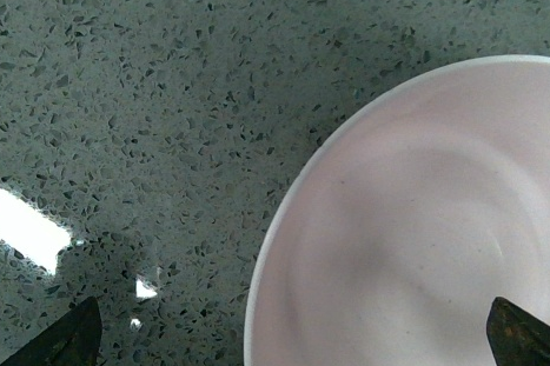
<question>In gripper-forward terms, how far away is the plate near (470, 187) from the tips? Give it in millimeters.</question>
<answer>Around 49 mm to go.</answer>
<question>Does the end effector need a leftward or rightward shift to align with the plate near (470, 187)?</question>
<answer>For the plate near (470, 187), it's right.</answer>
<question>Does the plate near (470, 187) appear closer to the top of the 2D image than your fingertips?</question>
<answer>Yes.</answer>
